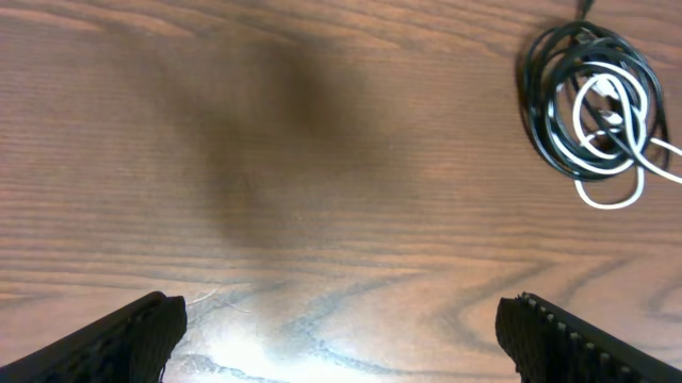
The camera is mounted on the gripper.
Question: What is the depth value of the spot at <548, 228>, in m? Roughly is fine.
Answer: The camera is 0.29 m from the spot at <548, 228>.

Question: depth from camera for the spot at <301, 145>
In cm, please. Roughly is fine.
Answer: Looks like 26 cm.

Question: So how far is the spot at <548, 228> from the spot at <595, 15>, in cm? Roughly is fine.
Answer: I'd say 21 cm.

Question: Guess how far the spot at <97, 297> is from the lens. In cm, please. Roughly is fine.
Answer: Roughly 22 cm from the viewpoint.

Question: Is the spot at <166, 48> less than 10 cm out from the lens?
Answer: No

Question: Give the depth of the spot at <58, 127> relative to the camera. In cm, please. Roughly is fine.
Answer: 23 cm.

